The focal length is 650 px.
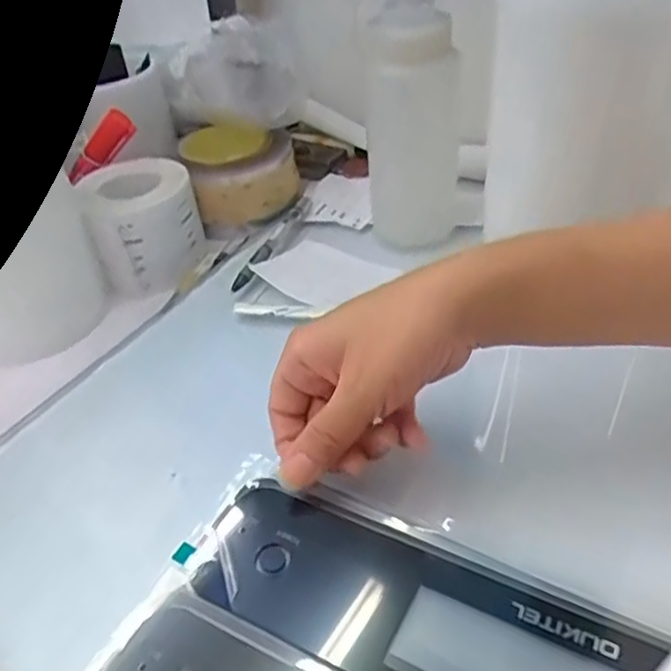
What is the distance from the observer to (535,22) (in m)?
0.38

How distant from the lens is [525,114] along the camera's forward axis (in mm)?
445

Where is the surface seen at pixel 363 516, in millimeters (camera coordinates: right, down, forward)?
(13, 88, 317)

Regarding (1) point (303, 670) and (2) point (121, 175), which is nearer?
(1) point (303, 670)

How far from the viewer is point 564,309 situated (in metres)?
0.32

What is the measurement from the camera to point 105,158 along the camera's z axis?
1.862ft

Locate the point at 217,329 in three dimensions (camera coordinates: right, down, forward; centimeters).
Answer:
(-8.4, -0.4, 46.7)

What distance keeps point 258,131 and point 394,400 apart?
1.246 ft

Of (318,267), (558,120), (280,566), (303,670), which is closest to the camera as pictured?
(303,670)

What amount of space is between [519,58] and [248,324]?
0.820ft

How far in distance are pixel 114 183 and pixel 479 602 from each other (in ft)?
1.33

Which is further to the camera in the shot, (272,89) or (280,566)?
(272,89)

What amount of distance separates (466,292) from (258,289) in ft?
0.77

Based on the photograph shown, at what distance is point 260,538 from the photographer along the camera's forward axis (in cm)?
30.8

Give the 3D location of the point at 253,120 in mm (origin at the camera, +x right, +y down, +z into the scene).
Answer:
(-73, -191, 579)

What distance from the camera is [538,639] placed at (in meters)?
0.26

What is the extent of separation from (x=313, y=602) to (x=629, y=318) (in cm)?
20.0

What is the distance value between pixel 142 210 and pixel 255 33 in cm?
16.7

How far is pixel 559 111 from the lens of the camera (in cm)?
43.7

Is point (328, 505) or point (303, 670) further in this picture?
point (328, 505)

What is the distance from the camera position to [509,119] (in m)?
0.45

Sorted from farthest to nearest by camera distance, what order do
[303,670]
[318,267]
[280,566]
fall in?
1. [318,267]
2. [280,566]
3. [303,670]

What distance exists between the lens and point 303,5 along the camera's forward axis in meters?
0.63
